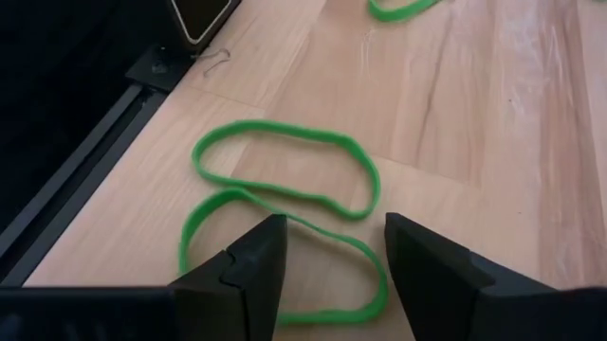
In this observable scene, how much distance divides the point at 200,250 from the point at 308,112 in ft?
0.23

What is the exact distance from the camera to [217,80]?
0.459ft

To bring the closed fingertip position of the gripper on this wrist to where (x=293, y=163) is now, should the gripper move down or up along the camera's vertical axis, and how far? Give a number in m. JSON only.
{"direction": "up", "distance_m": 0.022}

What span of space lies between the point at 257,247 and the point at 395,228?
1.64 inches

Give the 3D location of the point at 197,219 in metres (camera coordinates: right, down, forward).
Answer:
(-0.038, 0.017, 0.108)

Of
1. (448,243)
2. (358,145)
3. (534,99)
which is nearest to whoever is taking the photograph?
(448,243)

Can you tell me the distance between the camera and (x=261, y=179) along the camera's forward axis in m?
0.12

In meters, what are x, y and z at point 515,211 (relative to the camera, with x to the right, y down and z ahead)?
(0.082, 0.015, 0.119)

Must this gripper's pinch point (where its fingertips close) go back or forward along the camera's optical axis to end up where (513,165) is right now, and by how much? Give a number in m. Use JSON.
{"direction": "forward", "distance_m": 0.019}

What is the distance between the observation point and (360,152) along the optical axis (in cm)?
12.1

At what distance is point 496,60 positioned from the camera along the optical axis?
15.5 cm

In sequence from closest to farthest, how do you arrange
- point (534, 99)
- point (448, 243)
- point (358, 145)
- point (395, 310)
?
1. point (448, 243)
2. point (395, 310)
3. point (358, 145)
4. point (534, 99)

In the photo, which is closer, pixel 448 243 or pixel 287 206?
pixel 448 243

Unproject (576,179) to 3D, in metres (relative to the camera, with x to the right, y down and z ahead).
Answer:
(0.112, 0.003, 0.127)

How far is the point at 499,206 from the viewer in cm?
11.9

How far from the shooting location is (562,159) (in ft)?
0.43

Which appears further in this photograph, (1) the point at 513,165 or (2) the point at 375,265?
(1) the point at 513,165

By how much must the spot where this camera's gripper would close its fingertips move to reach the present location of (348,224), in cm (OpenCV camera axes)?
(0.5, 0.1, 0.4)

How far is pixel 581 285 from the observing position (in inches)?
4.24

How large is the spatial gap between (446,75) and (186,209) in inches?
5.22

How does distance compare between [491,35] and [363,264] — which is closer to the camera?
[363,264]

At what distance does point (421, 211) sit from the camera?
0.12m

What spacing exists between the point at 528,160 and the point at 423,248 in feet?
0.29

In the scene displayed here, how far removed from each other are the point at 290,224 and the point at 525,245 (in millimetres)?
88

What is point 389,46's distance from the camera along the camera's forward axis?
155mm

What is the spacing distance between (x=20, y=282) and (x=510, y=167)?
184mm

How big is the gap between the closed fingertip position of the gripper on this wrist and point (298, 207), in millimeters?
15
